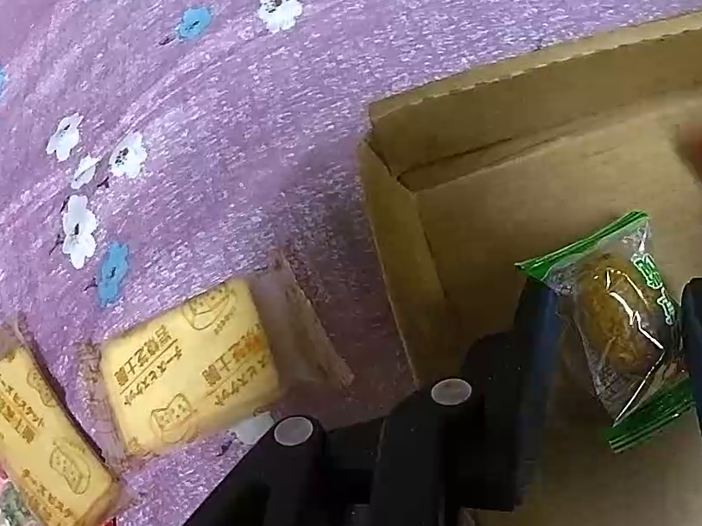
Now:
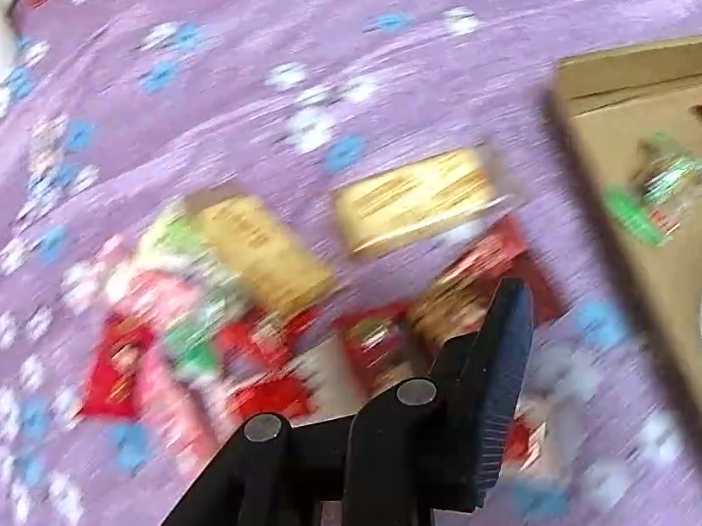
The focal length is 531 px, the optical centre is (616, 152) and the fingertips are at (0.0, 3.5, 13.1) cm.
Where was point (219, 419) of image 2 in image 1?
out of view
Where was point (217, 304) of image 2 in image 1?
[10, 517]
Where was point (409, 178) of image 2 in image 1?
[170, 338]
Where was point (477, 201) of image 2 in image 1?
[262, 387]
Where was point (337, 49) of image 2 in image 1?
[123, 82]
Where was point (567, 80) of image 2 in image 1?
[390, 141]
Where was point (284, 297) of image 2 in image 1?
[65, 522]
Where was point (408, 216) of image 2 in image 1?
[178, 405]
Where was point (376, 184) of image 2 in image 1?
[136, 343]
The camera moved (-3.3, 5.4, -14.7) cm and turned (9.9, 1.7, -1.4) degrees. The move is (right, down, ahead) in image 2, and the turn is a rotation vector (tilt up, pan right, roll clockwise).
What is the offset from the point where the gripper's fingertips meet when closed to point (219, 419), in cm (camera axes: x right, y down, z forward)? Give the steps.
Match in image 1: out of view, so can't triangulate
Depth: about 14.5 cm
Right of the camera: about -15.6 cm
Down from the camera: about 10.5 cm
Offset = (right, down, depth) - fingertips = (-15.6, 10.5, 14.5) - (0.0, 3.5, 13.1) = (-15.6, 7.0, 1.4) cm
Would the fingertips close on that exact spot? no
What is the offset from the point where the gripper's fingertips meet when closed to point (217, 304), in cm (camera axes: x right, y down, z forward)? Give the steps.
Match in image 1: (10, 517)
Lens distortion: too large to triangulate
Depth: about 16.3 cm
Right of the camera: about -16.1 cm
Down from the camera: about 6.1 cm
Offset = (right, down, depth) - fingertips = (-16.1, 6.1, 16.3) - (0.0, 3.5, 13.1) = (-16.1, 2.6, 3.2) cm
Would the fingertips close on that exact spot? no
